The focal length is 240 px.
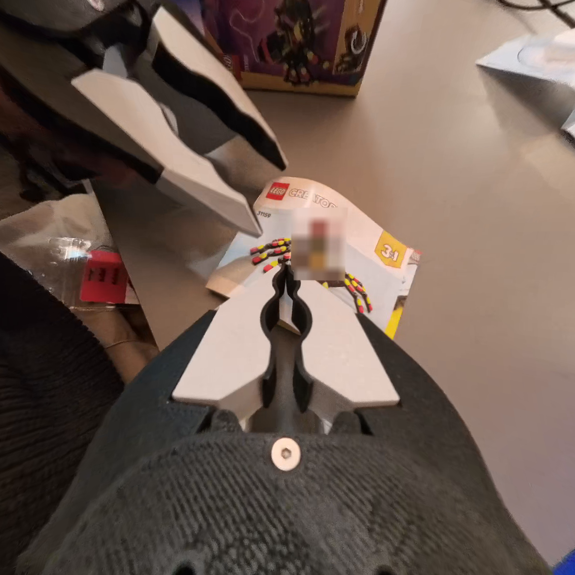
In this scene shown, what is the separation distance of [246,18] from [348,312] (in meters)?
0.240

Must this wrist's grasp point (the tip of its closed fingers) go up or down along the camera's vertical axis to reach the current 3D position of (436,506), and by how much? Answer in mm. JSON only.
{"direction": "down", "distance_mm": 53}

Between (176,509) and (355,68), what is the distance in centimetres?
30.3

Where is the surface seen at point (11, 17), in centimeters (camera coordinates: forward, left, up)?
(8.1, 9.3, 9.1)

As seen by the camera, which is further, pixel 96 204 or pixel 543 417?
pixel 96 204

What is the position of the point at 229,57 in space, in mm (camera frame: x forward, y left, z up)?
(208, 50, 198)

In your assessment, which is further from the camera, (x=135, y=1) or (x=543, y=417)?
(x=543, y=417)

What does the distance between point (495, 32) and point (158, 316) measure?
0.486 meters

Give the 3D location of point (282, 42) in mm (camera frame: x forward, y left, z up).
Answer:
(198, 4, 201)

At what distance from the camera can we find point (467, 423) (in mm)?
160

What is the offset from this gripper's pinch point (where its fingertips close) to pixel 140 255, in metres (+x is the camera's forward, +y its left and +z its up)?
(0.025, 0.108, 0.009)

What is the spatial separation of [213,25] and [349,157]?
147mm

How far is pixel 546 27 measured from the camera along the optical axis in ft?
0.985

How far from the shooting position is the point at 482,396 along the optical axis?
0.166 metres

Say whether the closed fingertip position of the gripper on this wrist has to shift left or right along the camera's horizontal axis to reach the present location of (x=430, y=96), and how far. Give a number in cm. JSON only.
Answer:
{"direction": "right", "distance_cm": 14.8}

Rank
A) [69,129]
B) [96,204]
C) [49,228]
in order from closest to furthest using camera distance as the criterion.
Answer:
[69,129] < [49,228] < [96,204]

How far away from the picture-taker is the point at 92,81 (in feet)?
0.316

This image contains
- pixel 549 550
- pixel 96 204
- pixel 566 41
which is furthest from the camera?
pixel 566 41

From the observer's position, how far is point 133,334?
22.4 cm

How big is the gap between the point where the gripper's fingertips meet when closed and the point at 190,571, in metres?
0.130

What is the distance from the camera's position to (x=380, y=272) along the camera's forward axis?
0.188 m

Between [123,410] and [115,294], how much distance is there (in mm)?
202

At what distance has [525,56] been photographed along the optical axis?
0.858 ft

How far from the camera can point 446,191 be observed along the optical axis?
0.215 metres

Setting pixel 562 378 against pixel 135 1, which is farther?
pixel 562 378

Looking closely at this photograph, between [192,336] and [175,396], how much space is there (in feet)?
0.073

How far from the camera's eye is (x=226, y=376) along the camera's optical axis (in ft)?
0.230
